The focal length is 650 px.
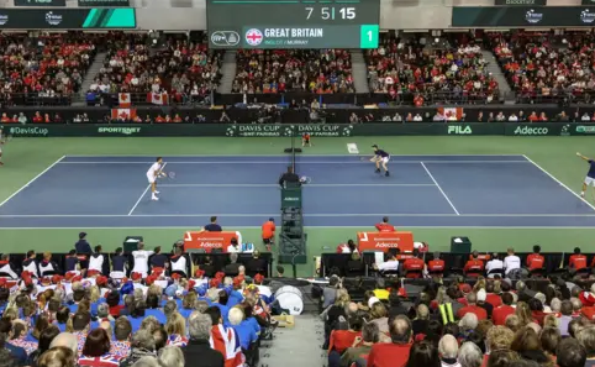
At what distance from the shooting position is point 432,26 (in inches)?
1649

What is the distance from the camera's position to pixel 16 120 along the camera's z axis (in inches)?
1520

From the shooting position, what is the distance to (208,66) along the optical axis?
44.5 m

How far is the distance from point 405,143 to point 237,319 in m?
28.5

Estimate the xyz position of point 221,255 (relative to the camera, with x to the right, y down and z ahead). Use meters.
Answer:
(-2.11, 1.99, 18.14)

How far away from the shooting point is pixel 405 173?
29907 millimetres

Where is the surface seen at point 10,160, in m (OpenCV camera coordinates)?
(-14.25, -1.17, 32.21)

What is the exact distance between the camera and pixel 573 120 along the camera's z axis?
129 feet

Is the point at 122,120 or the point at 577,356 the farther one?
the point at 122,120

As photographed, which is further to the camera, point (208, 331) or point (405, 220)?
point (405, 220)

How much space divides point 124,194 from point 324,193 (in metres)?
8.24

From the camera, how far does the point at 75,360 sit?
19.8ft

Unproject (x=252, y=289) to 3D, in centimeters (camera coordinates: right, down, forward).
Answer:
(-90, 212, 1302)

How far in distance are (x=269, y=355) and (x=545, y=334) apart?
573 cm

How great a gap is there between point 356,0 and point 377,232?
1552cm

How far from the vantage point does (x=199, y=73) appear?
43878 millimetres

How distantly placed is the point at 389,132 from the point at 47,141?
19.7 metres

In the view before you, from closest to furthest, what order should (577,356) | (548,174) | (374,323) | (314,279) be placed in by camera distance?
(577,356), (374,323), (314,279), (548,174)

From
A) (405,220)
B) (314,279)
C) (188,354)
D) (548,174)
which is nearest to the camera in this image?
(188,354)

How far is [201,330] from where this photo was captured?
7062 mm

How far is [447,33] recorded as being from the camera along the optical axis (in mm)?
48456

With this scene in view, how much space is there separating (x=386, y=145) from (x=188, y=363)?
30380 millimetres

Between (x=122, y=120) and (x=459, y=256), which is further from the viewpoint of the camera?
(x=122, y=120)
